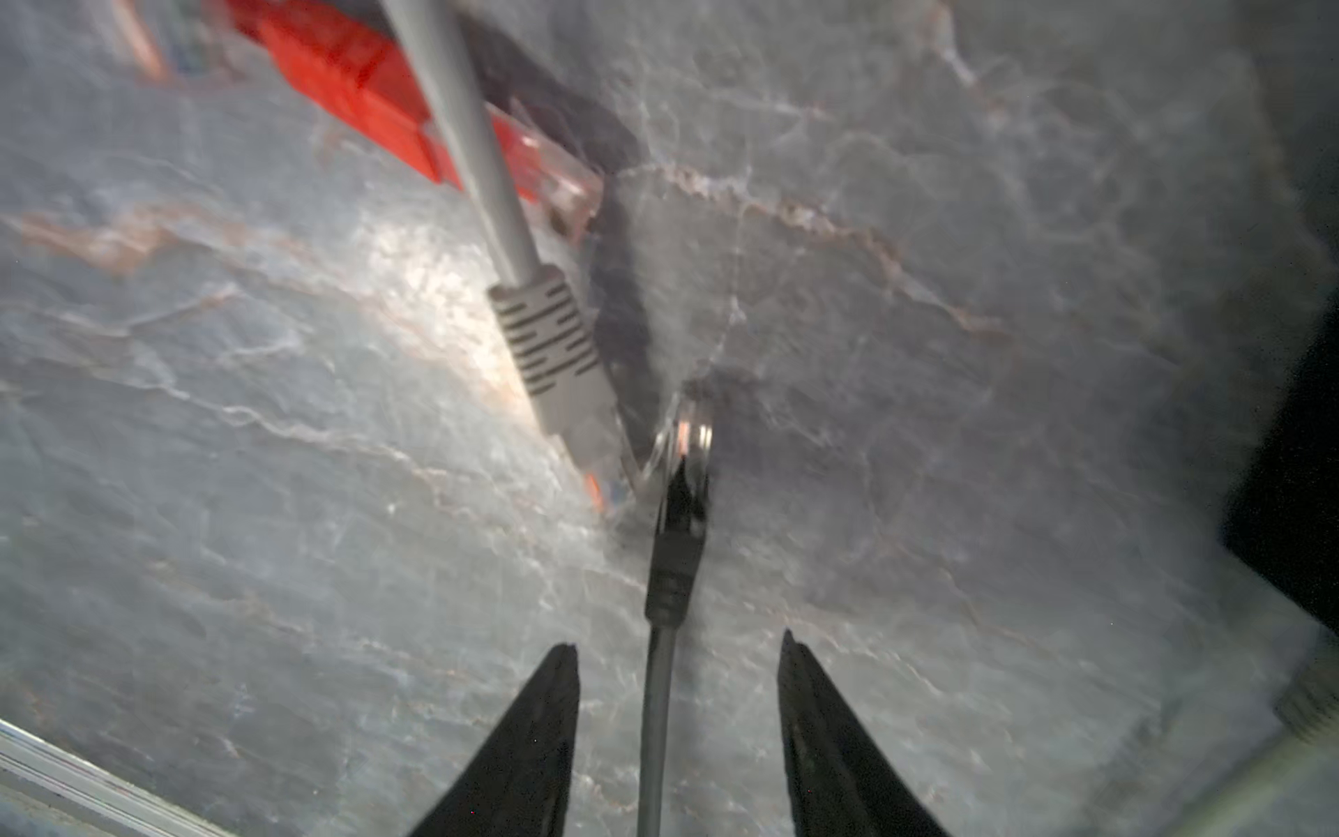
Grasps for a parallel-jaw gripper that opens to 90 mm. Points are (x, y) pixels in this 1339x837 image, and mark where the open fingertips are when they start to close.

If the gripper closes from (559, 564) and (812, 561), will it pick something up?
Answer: Yes

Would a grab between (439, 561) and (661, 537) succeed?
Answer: No

